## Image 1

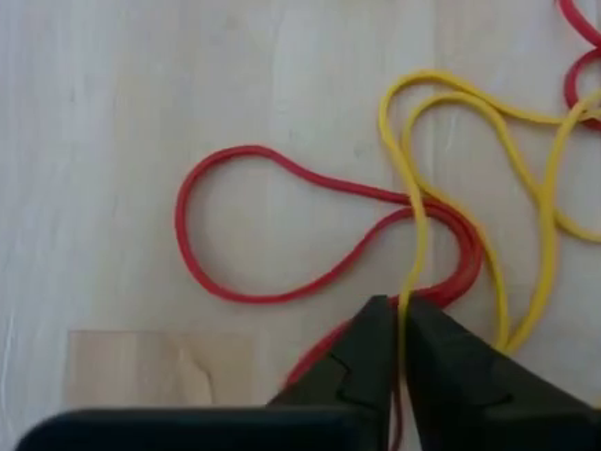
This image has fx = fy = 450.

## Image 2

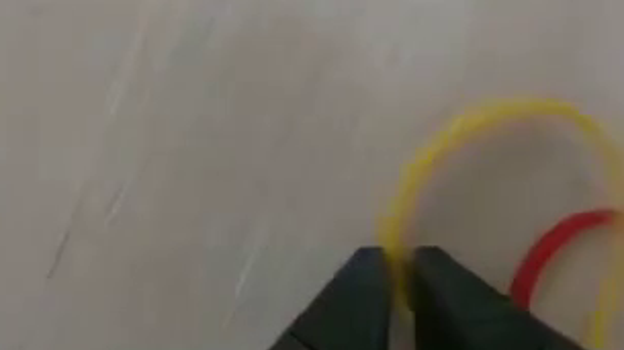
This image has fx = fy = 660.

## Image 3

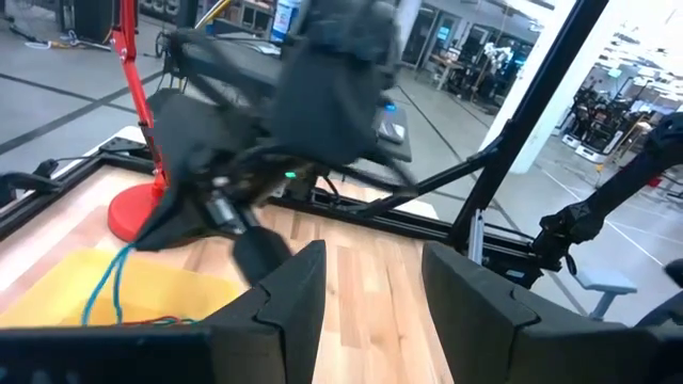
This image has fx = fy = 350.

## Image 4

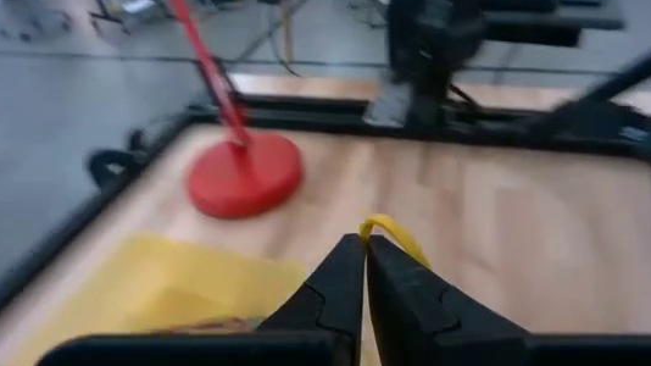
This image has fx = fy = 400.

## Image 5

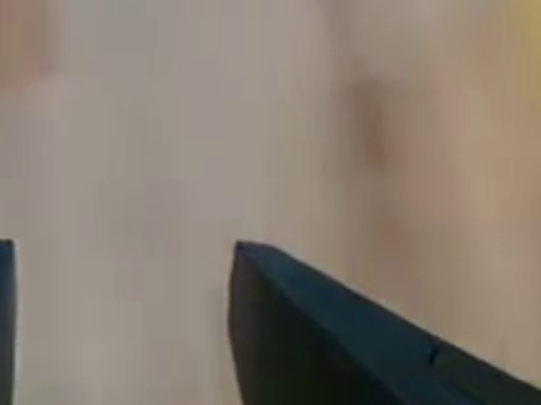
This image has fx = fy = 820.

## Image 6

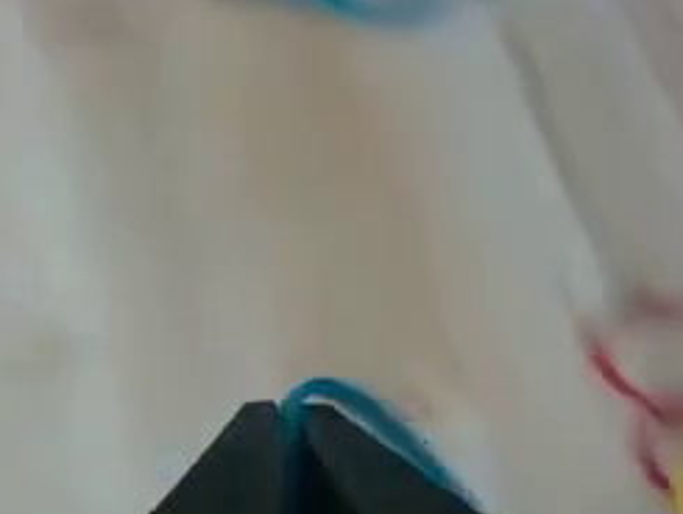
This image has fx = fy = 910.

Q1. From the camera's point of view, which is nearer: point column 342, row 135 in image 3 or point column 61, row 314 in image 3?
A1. Point column 342, row 135 in image 3 sits closer.

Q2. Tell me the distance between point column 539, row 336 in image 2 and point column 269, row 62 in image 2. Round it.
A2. Straight line: 2 inches.

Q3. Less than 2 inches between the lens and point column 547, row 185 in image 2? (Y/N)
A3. N.

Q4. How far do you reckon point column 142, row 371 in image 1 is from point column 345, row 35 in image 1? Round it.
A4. I get 4 inches.

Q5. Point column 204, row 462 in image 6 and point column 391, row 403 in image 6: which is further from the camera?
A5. Point column 391, row 403 in image 6 sits farther back.

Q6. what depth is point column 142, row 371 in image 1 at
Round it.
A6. I'd say 4 inches.

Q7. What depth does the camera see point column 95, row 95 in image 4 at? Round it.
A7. I'd estimate 116 inches.

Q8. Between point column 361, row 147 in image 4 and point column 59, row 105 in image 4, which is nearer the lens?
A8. Point column 361, row 147 in image 4 is nearer.

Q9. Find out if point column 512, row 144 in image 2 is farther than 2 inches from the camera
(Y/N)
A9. Y.

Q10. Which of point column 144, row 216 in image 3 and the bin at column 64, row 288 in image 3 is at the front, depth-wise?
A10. The bin at column 64, row 288 in image 3, it seems.

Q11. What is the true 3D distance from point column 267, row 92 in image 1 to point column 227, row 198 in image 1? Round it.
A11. Close to 1 inch.

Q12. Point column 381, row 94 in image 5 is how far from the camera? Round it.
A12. Looks like 12 inches.

